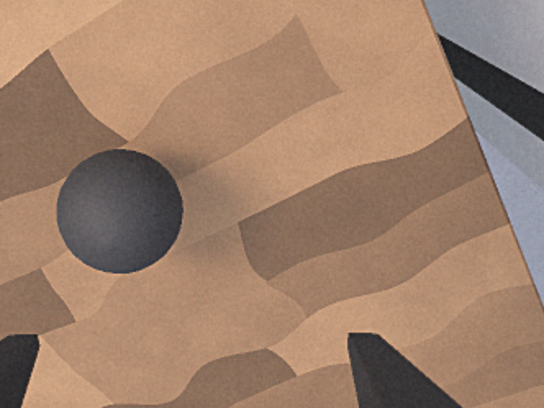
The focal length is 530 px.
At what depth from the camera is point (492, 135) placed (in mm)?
814

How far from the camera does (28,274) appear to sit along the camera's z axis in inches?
12.89

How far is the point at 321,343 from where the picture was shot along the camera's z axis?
0.376 meters

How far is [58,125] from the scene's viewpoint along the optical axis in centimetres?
28.1

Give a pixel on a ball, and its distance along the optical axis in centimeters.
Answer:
(120, 212), 24.2 centimeters

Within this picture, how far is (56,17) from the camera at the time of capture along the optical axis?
254 mm

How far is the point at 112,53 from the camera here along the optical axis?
0.265 meters

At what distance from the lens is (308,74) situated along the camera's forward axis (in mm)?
281
